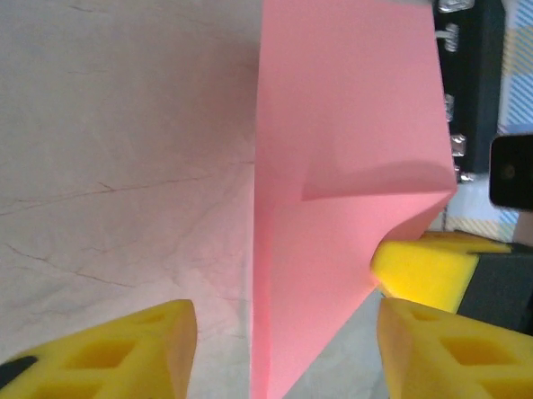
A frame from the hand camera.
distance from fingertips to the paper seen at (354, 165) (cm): 8.2
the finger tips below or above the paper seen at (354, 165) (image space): below
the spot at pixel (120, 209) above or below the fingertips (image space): above
